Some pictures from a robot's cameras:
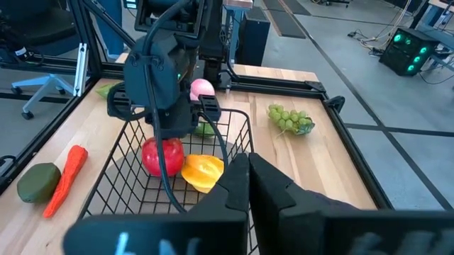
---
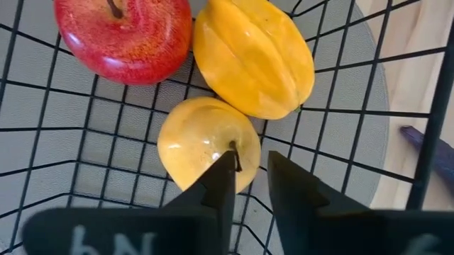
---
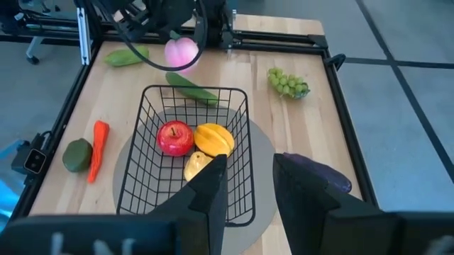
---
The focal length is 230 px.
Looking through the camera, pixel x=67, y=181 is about 49.9 cm away.
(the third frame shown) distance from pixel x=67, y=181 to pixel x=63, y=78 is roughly 153.9 cm
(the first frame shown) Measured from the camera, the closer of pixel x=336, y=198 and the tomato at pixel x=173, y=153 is the tomato at pixel x=173, y=153.
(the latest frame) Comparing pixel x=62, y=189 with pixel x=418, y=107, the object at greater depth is pixel x=418, y=107.
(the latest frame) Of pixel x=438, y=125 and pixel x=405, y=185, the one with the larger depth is pixel x=438, y=125.
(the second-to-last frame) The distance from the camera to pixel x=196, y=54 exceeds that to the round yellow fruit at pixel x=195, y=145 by 2.8 cm.
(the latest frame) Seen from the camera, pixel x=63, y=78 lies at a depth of 168.3 cm.
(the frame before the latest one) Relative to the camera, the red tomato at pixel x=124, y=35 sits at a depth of 12.6 cm.
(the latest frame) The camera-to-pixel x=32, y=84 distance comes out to 163.9 cm.
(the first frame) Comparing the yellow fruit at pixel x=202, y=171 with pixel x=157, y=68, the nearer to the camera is pixel x=157, y=68.
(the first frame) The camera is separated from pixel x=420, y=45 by 307.4 cm.
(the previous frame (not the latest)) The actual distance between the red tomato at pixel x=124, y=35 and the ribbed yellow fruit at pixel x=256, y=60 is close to 7.7 cm.
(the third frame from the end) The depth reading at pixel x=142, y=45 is 24.8 cm.
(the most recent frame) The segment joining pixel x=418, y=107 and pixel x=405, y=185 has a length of 75.8 cm.
